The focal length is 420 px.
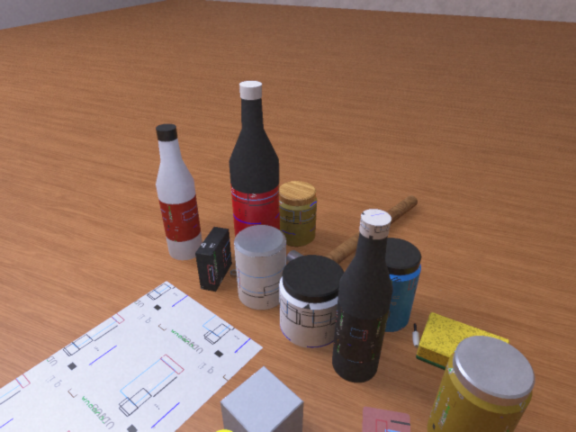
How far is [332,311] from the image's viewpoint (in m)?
0.530

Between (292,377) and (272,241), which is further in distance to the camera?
(272,241)

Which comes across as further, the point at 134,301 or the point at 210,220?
the point at 210,220

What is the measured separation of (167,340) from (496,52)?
217.1cm

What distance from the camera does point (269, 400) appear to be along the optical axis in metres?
0.434

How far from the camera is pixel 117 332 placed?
58.8 centimetres

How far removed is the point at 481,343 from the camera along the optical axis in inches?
16.12

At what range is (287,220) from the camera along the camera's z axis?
0.719 metres

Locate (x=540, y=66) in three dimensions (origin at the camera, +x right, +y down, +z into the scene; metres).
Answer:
(1.130, -0.671, 1.859)

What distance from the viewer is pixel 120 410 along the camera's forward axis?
0.490 m

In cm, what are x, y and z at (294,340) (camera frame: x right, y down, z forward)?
(0.9, 16.8, 56.1)

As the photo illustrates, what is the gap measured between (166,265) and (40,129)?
2.627ft

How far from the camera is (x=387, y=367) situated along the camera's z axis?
1.777ft

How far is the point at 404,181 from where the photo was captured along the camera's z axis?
3.155 feet

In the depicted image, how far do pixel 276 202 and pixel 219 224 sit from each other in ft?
0.672

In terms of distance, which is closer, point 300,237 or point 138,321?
point 138,321

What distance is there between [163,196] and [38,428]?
13.35 inches
